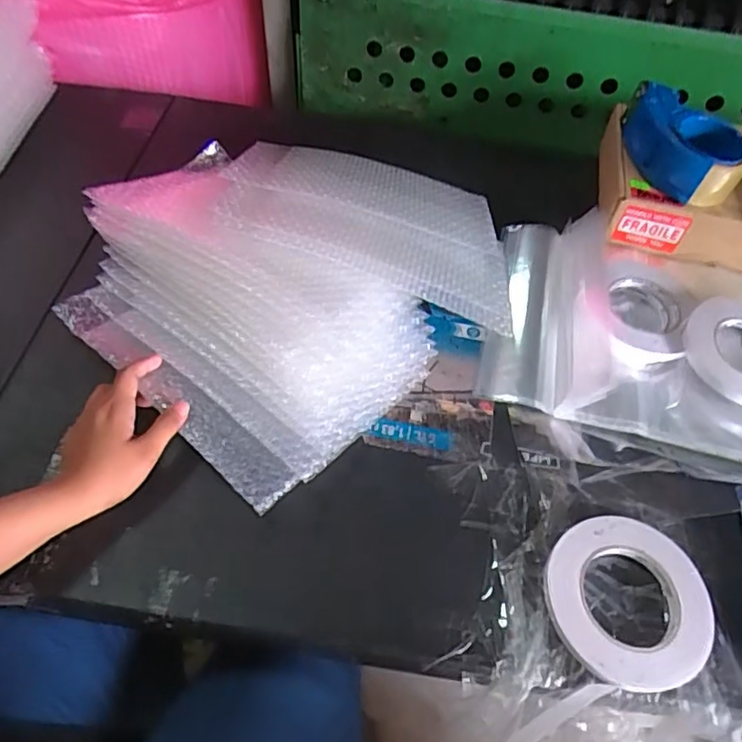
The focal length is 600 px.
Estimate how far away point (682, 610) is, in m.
0.479
